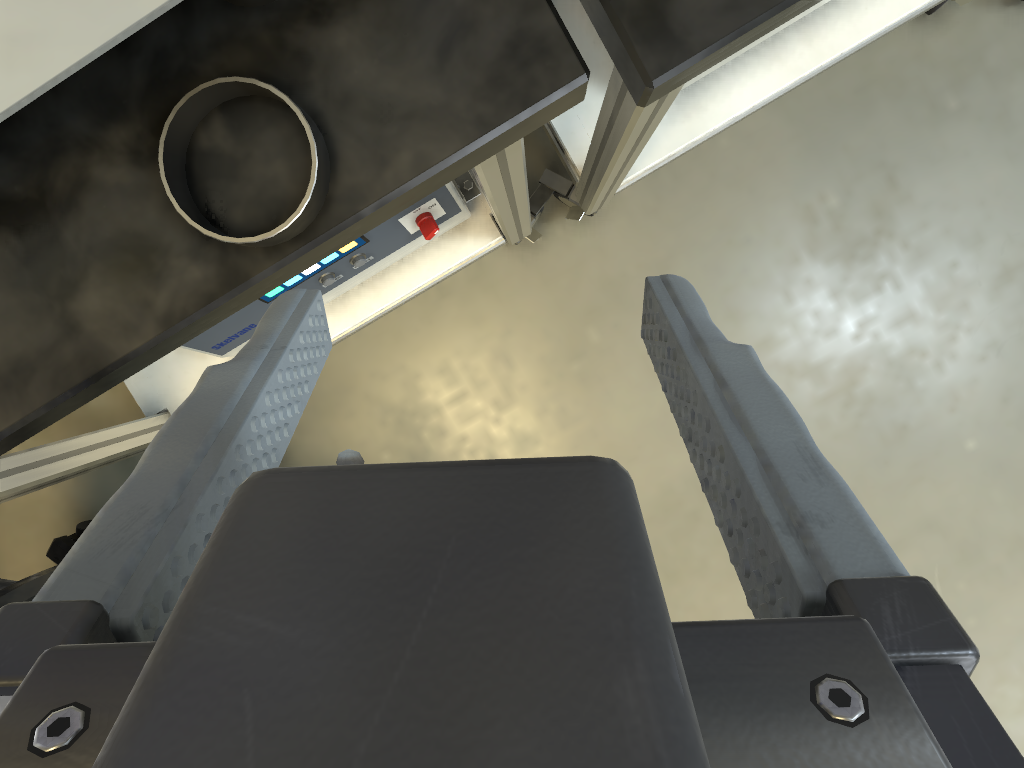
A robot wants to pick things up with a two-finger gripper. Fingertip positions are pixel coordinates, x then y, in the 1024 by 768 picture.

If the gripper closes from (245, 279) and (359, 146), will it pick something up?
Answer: No

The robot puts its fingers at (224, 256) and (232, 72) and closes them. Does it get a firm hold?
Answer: Yes

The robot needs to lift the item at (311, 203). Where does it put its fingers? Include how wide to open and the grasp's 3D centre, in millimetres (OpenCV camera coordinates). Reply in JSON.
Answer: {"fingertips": [[216, 249], [287, 83]], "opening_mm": 90, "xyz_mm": [-131, -108, 326]}

